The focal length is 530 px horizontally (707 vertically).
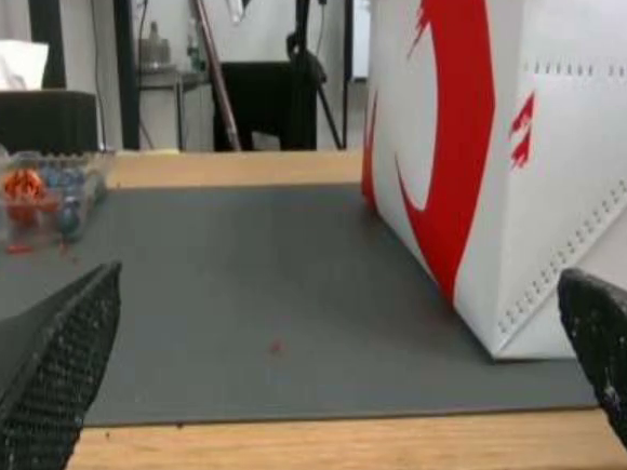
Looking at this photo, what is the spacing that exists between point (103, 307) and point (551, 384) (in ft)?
0.628

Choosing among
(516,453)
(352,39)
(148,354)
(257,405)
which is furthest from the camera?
(352,39)

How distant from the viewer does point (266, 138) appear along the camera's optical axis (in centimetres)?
269.4

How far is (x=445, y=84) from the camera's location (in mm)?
277

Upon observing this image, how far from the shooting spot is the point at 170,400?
0.219 m

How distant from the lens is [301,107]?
2.282 m

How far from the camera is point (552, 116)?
223 millimetres

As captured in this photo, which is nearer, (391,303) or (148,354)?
(148,354)

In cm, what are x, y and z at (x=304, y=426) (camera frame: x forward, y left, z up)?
(20.6, 0.4, -5.7)

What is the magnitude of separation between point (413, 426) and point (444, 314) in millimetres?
94

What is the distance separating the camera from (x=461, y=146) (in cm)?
26.5

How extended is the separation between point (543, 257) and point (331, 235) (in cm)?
20.9

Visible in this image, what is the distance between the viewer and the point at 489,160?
0.240 m

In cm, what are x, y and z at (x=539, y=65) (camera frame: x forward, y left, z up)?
(21.9, -9.2, 5.2)

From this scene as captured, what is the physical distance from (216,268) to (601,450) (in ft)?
0.799

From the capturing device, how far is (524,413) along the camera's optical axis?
0.689 ft

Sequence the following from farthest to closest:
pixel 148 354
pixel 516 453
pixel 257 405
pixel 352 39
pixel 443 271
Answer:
pixel 352 39 > pixel 443 271 > pixel 148 354 > pixel 257 405 > pixel 516 453

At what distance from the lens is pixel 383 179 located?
1.306 ft

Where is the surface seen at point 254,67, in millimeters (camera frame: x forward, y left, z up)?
(2661, 302, 634)

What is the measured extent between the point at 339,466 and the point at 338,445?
0.035ft

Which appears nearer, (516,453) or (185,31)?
(516,453)

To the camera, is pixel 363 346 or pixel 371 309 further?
pixel 371 309

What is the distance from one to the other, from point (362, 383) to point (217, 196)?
0.355 meters
